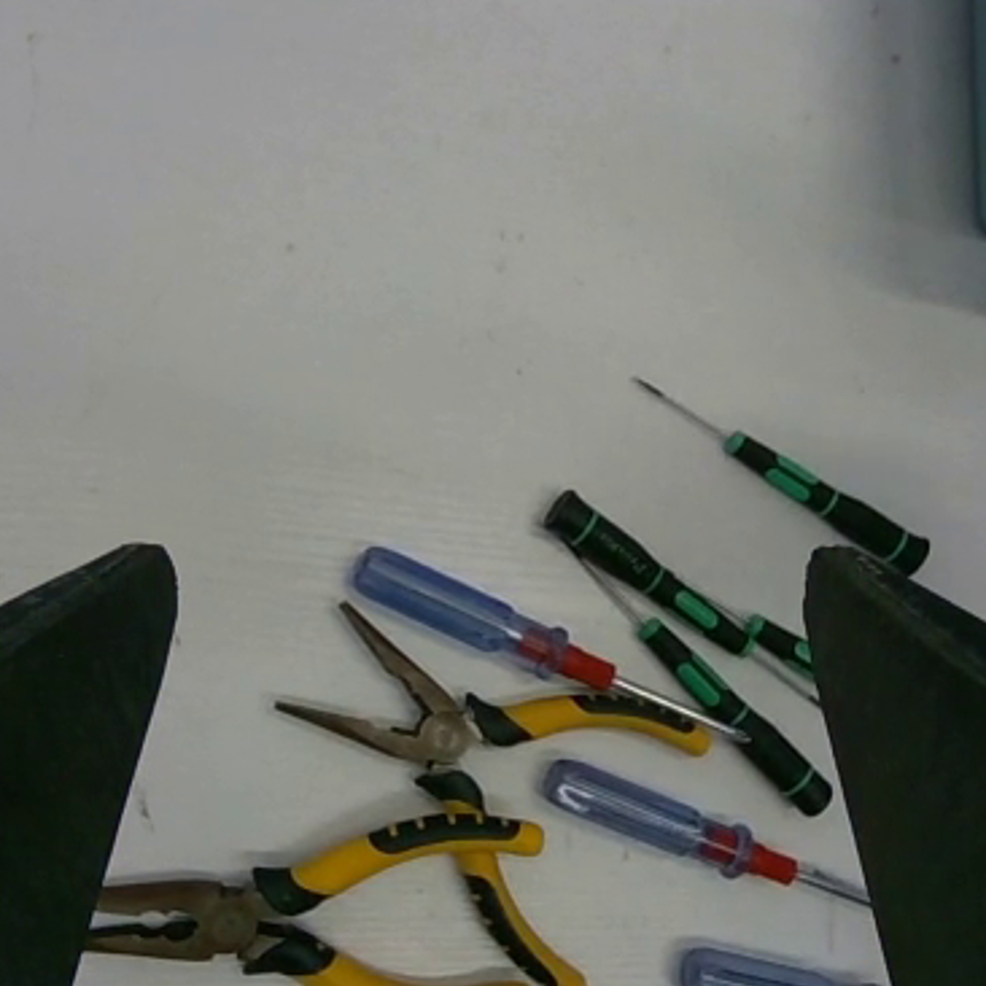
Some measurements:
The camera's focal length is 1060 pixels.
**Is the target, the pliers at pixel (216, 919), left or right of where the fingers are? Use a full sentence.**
For alignment with the pliers at pixel (216, 919), the direction of travel is left.

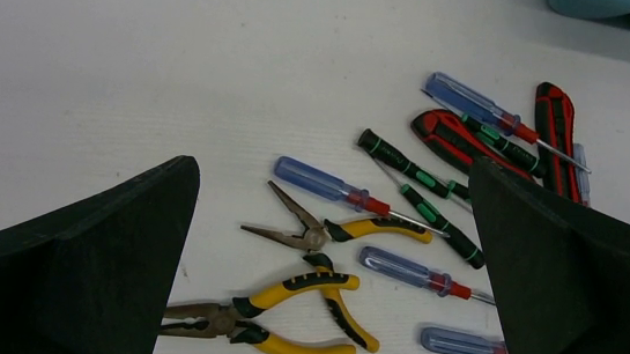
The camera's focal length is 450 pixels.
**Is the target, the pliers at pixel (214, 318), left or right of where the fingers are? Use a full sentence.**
For alignment with the pliers at pixel (214, 318), the direction of travel is left.

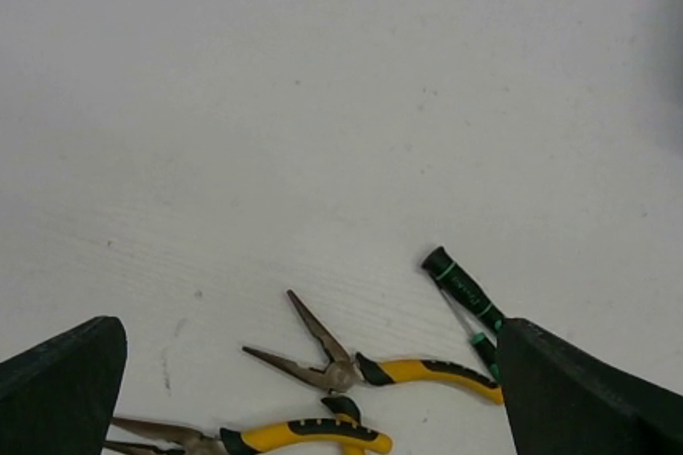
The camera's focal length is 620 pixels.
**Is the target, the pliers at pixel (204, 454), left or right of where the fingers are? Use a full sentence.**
For alignment with the pliers at pixel (204, 454), the direction of travel is left.

